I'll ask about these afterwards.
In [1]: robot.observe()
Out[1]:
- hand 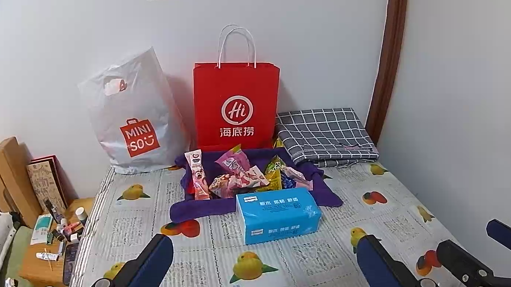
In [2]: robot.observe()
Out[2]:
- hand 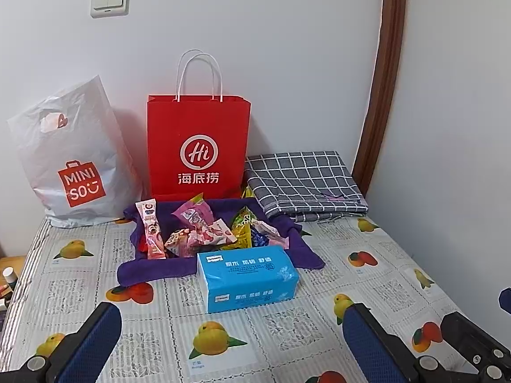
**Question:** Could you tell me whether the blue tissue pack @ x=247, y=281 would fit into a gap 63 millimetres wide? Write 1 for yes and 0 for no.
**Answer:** 0

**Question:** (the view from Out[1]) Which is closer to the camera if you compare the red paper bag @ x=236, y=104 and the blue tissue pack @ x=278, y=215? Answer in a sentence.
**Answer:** The blue tissue pack is closer to the camera.

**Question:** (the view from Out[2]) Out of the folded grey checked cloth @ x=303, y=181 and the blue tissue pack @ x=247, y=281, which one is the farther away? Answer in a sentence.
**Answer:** The folded grey checked cloth, it's more distant.

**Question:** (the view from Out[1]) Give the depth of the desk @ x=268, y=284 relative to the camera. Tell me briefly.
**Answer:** 348 millimetres from the camera.

